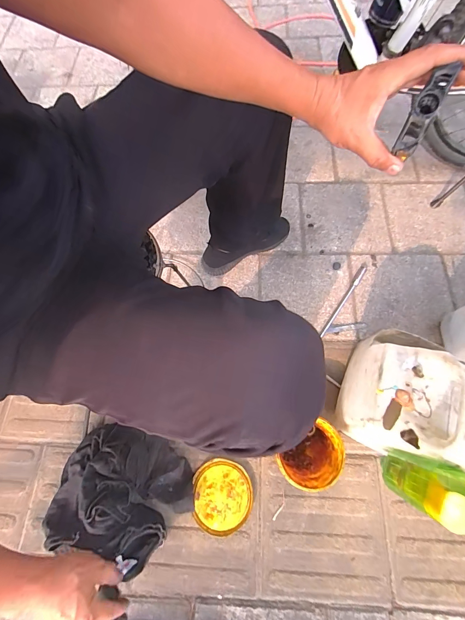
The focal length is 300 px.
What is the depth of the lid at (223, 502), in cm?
65.1
